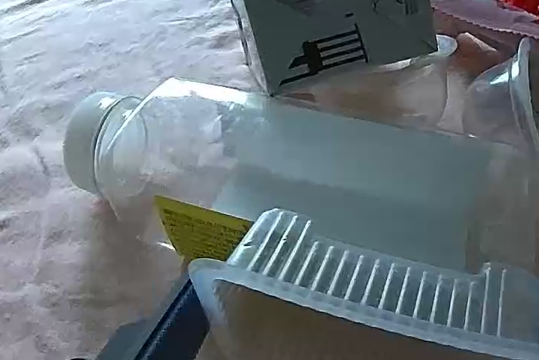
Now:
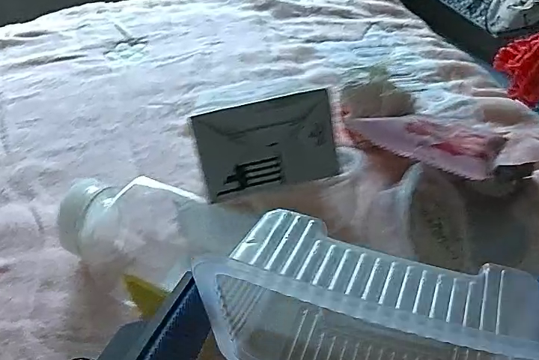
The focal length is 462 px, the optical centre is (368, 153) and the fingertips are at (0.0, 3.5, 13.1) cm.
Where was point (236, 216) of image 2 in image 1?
[305, 112]
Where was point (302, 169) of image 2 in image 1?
[387, 45]
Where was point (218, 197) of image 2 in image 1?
[281, 87]
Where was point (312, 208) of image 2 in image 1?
[386, 110]
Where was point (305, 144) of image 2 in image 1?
[390, 13]
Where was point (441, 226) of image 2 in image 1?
out of view
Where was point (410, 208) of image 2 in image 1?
[528, 86]
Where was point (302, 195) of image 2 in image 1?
[379, 89]
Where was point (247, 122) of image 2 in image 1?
out of view
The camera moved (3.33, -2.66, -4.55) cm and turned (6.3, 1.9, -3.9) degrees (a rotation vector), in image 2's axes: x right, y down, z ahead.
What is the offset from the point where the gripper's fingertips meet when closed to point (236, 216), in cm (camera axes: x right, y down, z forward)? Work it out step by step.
Same point in image 1: (305, 112)
Lens distortion: small
With the camera's turn undone = (305, 112) rotated by (-6.3, -1.9, 3.9) degrees = (291, 158)
Shift in y = 158 - 216 = -58 px
Pixels from centre = 158 - 153 = 5 px
Depth = (focal length * move down - pixels from centre * move ahead) / shift = (462 * (-2.66) - 5 * (-4.55)) / (-58) = (-1228.92 - (-22.75)) / (-58) = -1206.17 / (-58) = 20.8 cm
Right of the camera ≈ -6.2 cm
Down from the camera ≈ 2.9 cm
Offset = (right, down, depth) - fingertips = (-6.2, 2.9, 20.8) - (0.0, 3.5, 13.1) = (-6.2, -0.6, 7.7) cm
Would the fingertips close on that exact spot? no
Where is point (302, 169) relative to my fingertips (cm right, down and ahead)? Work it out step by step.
Same point in image 1: (387, 45)
Lens distortion: small
With the camera's turn undone = (387, 45) rotated by (-6.3, -1.9, 3.9) degrees = (377, 98)
Shift in x = 377 - 302 = 75 px
Pixels from centre = 377 - 368 = 9 px
Depth = (focal length * move right - pixels from centre * move ahead) / shift = (462 * 3.33 - 9 * (-4.55)) / 75 = (1538.46 - (-40.95)) / 75 = 1579.41 / 75 = 21.1 cm
Right of the camera = (x - centre x) * depth / focal length = (302 - 368) * 21.1 / 462 = -3.0 cm
Down from the camera = (y - centre y) * depth / focal length = (169 - 153) * 21.1 / 462 = 0.7 cm
Offset = (right, down, depth) - fingertips = (-3.0, 0.7, 21.1) - (0.0, 3.5, 13.1) = (-3.0, -2.8, 8.0) cm
Would the fingertips close on that exact spot? no
